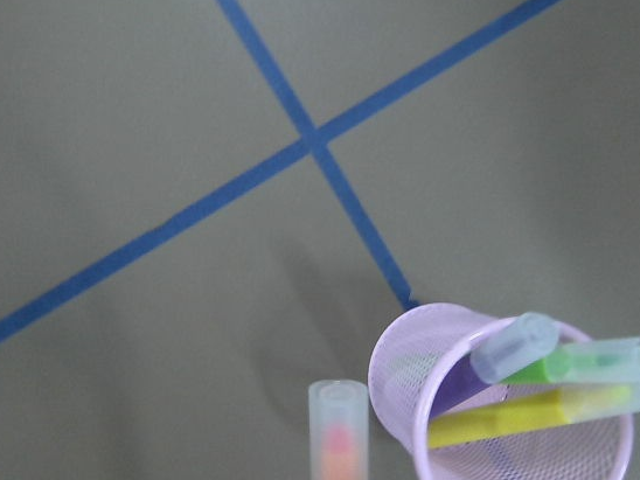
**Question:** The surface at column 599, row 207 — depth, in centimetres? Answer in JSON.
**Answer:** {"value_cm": 32.9}

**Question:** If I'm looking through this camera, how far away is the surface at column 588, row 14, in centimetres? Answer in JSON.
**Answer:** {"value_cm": 32.8}

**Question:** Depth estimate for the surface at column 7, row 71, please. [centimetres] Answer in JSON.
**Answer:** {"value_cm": 28.2}

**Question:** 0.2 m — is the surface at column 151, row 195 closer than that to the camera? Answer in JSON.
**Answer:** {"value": false}

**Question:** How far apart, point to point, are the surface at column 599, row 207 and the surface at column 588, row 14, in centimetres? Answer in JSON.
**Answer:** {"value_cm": 11.5}

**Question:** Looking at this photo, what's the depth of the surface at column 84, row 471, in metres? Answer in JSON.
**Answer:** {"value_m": 0.285}

